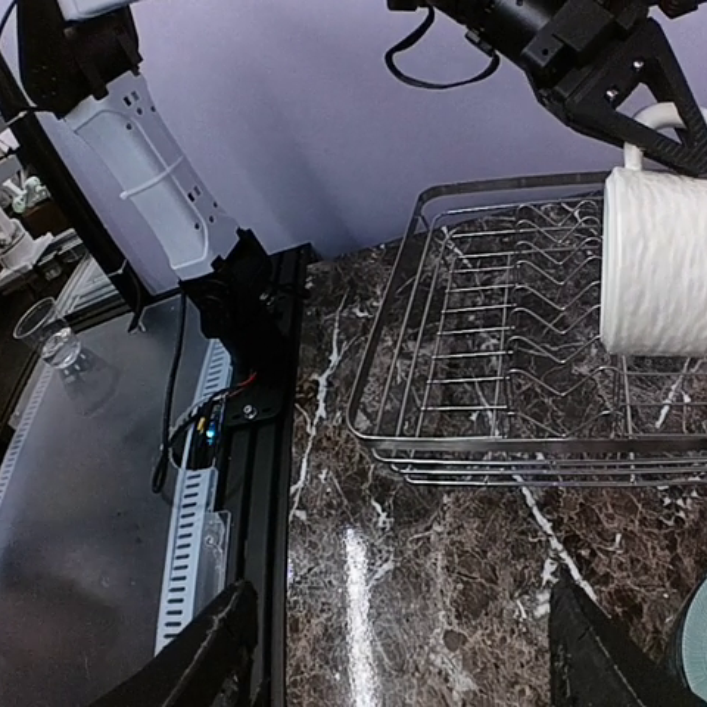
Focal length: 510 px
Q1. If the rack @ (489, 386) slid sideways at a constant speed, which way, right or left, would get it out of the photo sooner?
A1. right

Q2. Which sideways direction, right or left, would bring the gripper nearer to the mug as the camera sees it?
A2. right

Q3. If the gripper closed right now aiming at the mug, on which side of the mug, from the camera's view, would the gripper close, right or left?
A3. left

